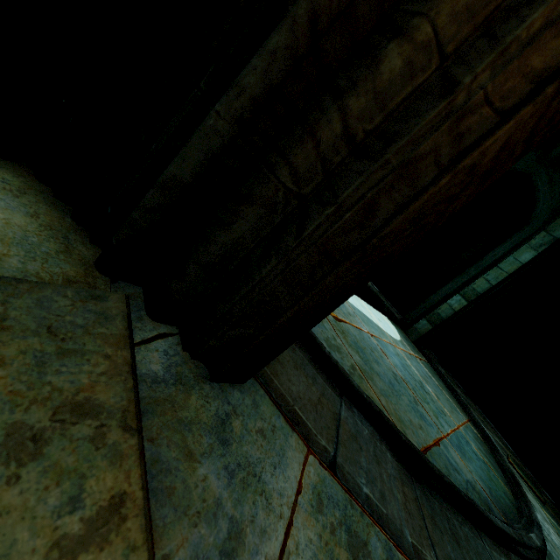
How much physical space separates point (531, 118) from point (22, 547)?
136cm

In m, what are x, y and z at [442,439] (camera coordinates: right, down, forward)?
(1.94, 1.91, 3.35)

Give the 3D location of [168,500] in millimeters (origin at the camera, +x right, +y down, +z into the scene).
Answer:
(-278, 551, 699)

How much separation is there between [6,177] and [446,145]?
4.77 feet

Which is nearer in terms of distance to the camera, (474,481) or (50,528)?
(50,528)

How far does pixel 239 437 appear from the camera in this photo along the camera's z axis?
1.00 meters

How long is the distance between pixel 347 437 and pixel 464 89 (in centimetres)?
163

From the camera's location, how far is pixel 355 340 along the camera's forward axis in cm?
350

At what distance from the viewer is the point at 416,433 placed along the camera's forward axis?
278cm

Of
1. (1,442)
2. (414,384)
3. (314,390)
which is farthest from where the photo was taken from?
(414,384)

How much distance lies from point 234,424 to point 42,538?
2.17ft

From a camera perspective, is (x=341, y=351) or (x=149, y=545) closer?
(x=149, y=545)

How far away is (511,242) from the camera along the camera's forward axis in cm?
820

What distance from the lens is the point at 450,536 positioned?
1.67 meters

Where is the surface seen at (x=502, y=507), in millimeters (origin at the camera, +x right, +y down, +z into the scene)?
(2617, 2669, 3291)

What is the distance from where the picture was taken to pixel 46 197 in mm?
1066

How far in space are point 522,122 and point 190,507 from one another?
4.38 feet

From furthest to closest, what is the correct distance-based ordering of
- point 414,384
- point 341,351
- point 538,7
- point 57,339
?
point 414,384 > point 341,351 > point 538,7 > point 57,339

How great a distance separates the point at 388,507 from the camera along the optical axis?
1.40 meters

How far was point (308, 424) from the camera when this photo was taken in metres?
1.37

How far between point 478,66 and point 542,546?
16.0 feet

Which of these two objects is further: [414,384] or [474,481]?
[414,384]

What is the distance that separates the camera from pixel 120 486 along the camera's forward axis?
0.50m
